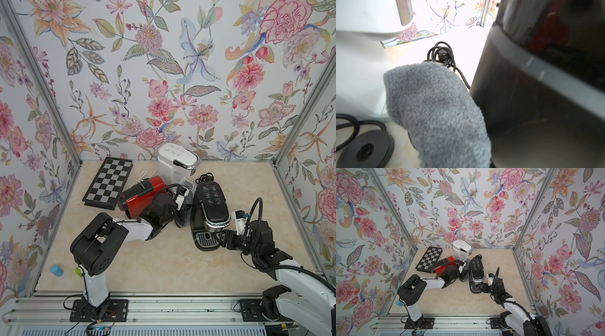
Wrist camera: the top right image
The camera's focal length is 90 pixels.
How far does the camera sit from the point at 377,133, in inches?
approximately 6.1 inches
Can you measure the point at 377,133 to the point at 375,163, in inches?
approximately 1.6 inches
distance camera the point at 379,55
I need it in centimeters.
approximately 18.0 centimeters
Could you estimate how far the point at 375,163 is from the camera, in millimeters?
approximately 134 millimeters
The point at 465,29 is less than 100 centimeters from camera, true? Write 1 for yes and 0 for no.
1
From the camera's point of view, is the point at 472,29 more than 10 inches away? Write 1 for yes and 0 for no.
1
